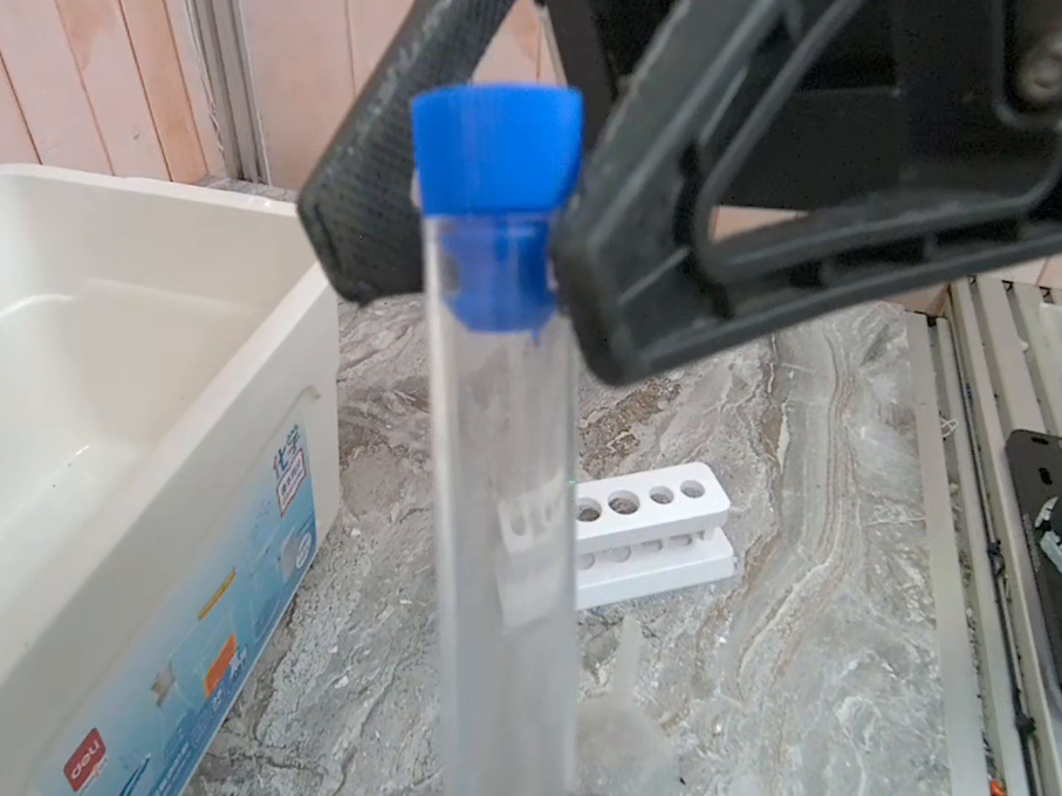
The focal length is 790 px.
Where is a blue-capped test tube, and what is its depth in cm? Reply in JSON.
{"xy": [498, 135], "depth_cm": 7.2}
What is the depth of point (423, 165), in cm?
7.7
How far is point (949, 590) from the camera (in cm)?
44.8
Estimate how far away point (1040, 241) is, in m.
0.105
